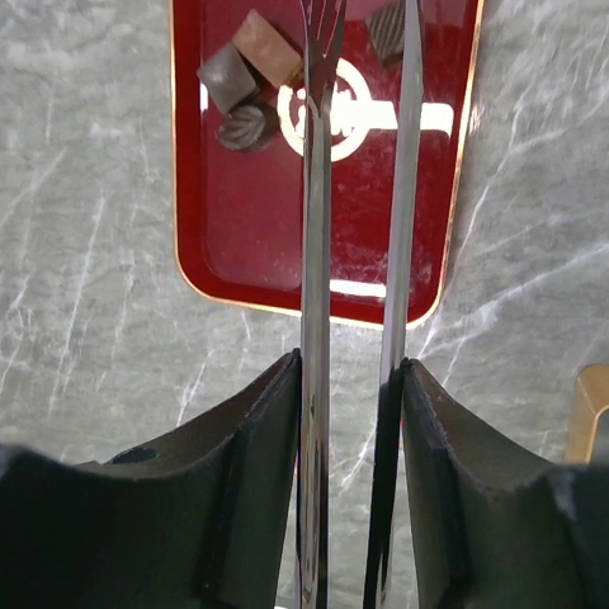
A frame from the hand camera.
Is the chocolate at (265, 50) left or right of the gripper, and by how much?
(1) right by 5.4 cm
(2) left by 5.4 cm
2

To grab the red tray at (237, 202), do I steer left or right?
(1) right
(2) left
2

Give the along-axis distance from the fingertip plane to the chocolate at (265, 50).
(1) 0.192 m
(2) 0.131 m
1

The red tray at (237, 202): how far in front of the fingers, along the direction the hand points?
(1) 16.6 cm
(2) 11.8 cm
1

